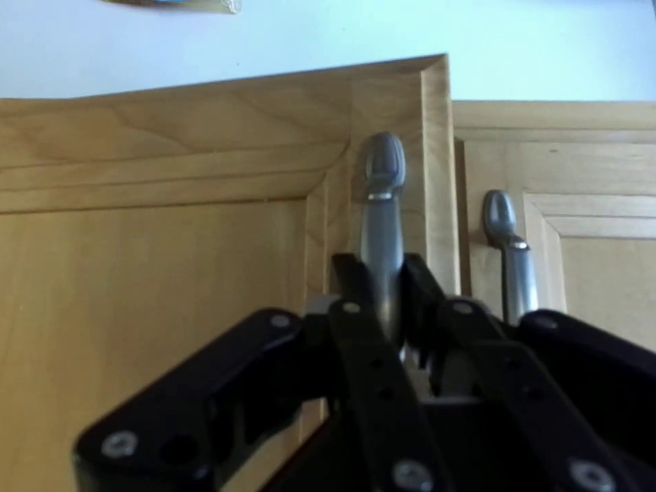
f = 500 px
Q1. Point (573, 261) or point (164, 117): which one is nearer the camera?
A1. Point (164, 117).

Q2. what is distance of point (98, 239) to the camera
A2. About 24.8 centimetres.

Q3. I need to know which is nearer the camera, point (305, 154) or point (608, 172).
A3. Point (305, 154).

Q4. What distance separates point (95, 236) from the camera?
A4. About 24.8 centimetres.

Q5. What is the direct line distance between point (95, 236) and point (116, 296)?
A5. About 3.4 centimetres.

